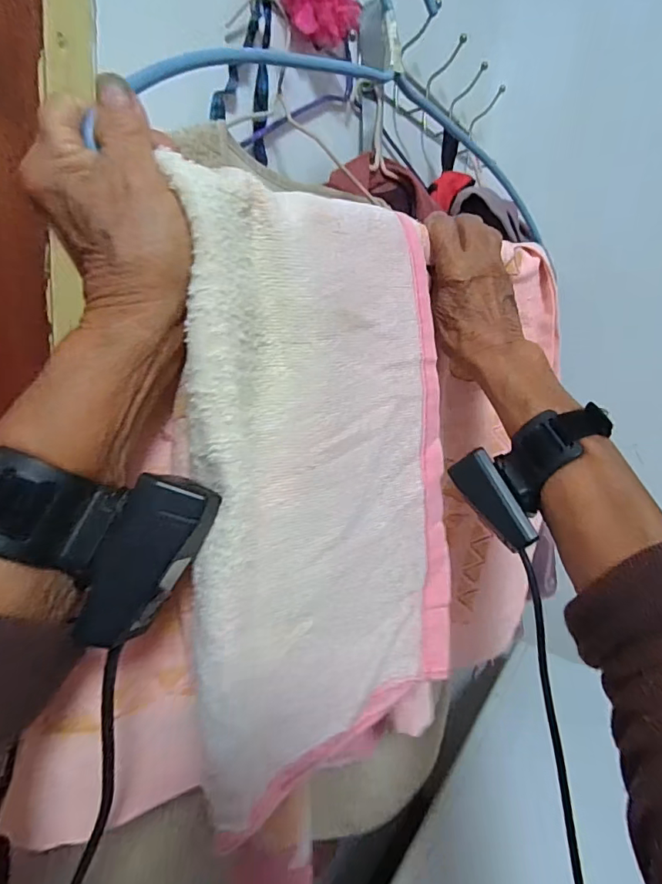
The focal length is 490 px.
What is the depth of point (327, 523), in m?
0.24
